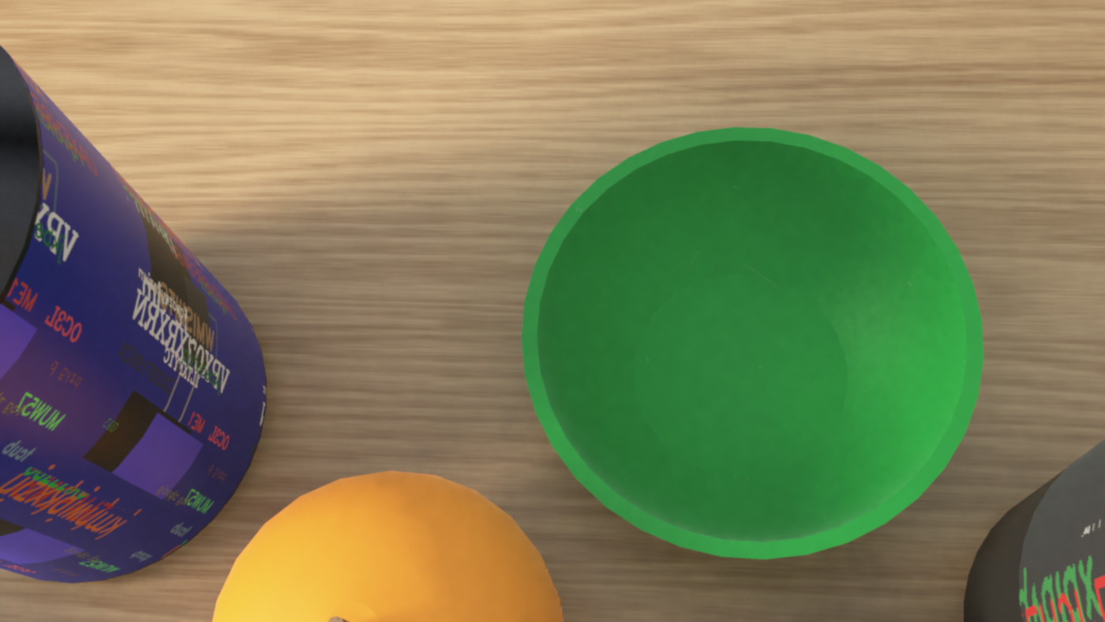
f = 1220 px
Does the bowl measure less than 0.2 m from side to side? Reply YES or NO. YES
